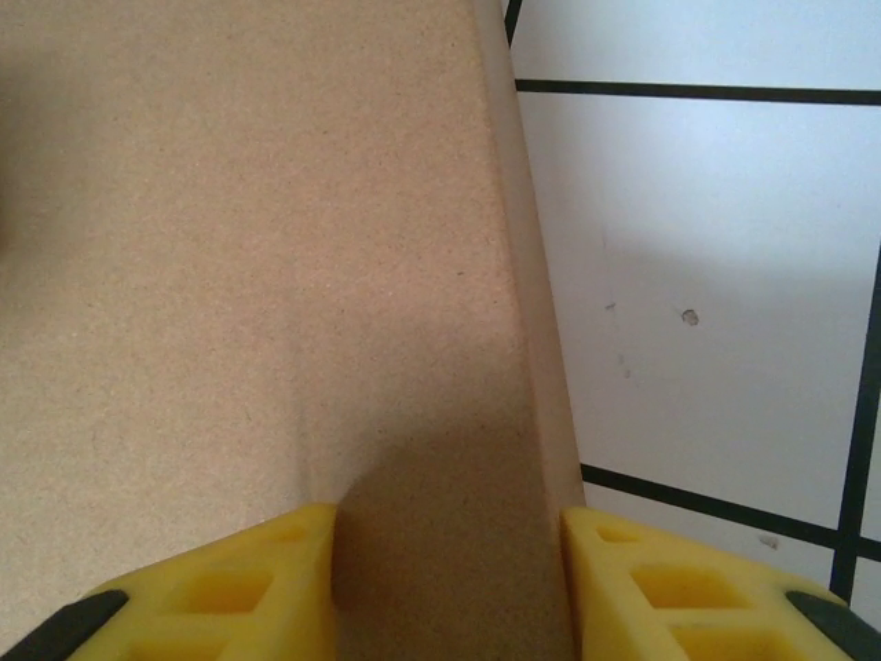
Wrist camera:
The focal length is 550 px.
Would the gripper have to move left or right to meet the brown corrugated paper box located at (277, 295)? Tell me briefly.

The answer is left.

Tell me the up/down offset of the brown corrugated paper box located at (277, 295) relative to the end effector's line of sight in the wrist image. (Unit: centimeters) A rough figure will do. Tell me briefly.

A correction of 3 cm up.

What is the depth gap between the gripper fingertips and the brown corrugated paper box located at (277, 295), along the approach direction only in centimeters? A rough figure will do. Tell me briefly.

Looks like 3 cm.

